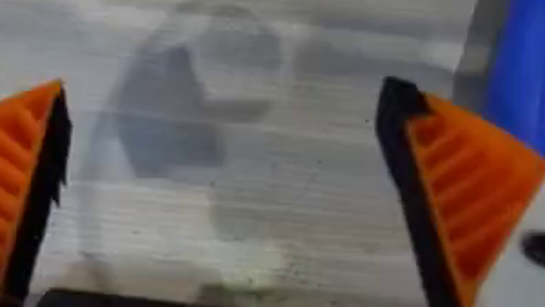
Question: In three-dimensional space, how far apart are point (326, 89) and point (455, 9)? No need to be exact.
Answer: 8 centimetres.

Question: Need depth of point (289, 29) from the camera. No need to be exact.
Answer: 33 centimetres.

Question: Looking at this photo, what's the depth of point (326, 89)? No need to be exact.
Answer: 34 centimetres.

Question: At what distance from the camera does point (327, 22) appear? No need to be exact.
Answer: 33 centimetres.

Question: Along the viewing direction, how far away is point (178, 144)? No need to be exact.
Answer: 34 centimetres.

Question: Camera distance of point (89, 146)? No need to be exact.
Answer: 34 centimetres.

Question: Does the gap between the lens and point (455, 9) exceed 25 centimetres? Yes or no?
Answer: Yes.

